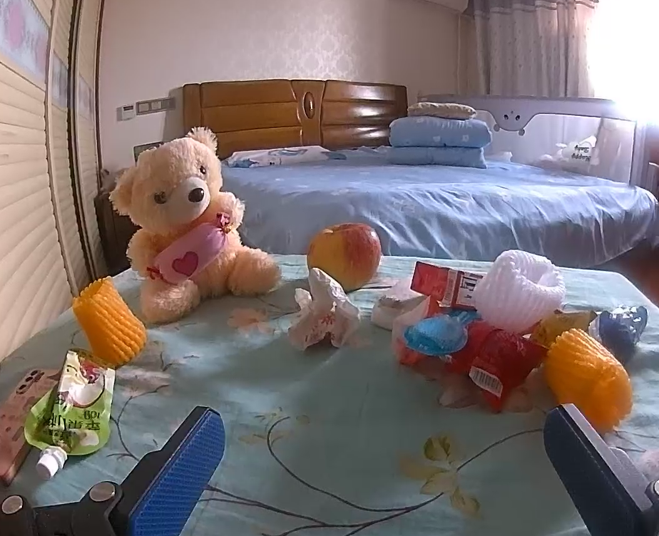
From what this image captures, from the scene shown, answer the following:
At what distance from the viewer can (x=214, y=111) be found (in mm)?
2257

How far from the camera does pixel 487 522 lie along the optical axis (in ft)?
0.580

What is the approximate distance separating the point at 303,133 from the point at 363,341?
251.0 cm

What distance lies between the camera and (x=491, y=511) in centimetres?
18.4

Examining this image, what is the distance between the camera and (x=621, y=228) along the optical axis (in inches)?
56.10

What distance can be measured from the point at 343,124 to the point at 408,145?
114.2cm

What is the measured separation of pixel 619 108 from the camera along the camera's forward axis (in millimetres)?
1911

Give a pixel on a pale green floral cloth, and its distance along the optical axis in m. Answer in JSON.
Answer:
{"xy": [330, 471], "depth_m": 0.231}

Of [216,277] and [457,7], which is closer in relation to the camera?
[216,277]

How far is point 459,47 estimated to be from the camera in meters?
2.846

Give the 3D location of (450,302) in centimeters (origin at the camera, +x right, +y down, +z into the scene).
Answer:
(11.0, 3.1, 33.9)

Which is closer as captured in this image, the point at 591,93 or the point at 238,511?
the point at 238,511

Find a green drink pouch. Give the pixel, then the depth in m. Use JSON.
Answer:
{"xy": [71, 411], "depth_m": 0.257}

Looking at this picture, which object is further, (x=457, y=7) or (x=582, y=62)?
(x=457, y=7)

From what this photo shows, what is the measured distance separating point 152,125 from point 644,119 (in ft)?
10.324

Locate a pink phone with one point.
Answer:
(5, 427)

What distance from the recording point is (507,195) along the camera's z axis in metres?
0.940

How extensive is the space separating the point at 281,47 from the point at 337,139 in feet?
2.755

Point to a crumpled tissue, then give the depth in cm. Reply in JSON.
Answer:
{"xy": [324, 317], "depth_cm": 37.4}

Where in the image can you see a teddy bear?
(186,226)

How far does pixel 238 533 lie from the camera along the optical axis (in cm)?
18.2

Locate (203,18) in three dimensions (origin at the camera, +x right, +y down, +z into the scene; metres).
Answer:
(-0.888, -1.644, 2.065)

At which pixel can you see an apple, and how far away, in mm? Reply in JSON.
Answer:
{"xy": [346, 255], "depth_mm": 455}
